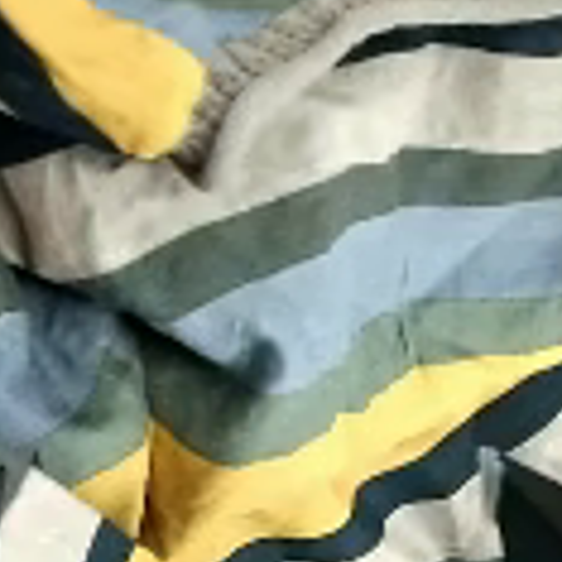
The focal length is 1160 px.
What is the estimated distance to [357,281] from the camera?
0.249 metres

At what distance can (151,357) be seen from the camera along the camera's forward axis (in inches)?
9.23

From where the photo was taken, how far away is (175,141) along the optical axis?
19.3 centimetres

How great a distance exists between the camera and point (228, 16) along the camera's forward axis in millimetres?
205

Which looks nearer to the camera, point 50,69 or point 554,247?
point 50,69

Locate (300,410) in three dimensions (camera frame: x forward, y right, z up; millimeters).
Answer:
(239, 4, -27)

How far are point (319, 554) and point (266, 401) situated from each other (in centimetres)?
8.2

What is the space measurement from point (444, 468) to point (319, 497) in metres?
0.048

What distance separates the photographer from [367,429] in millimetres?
279

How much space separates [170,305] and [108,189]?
0.027 m

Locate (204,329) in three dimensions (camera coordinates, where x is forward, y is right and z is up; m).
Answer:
(0.224, -0.015, -0.009)

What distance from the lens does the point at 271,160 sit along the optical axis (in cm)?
22.5

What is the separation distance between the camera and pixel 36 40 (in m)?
0.174

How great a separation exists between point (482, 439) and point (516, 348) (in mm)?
30

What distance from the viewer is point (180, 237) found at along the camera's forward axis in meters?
0.217

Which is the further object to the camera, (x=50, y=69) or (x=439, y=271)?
(x=439, y=271)

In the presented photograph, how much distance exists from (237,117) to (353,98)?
47 mm

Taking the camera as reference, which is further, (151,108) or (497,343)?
(497,343)

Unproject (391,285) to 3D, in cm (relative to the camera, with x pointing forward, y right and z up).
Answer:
(26.6, 2.5, -0.1)

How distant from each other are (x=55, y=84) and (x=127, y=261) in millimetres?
44

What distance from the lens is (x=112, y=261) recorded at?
212mm
